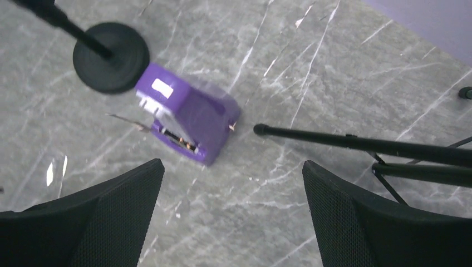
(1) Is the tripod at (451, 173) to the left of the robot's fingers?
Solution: No.
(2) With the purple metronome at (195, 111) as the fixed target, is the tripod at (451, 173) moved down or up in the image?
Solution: Up.
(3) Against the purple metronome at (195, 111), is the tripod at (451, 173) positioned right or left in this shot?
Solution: Right.
